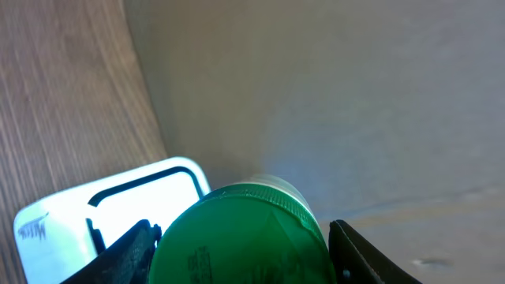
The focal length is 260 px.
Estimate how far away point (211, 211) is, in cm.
7.7
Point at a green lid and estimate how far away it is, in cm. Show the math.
Position in the image: (245, 239)
Opposite edges: (164, 233), (320, 233)
Span in the image = 320 - 164 = 156 px
True span ≈ 4.8 cm
Depth = focal length * true span / span in the image = 260 * 4.8 / 156 = 8.0 cm
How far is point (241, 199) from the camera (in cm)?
7.6
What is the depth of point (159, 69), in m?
0.34
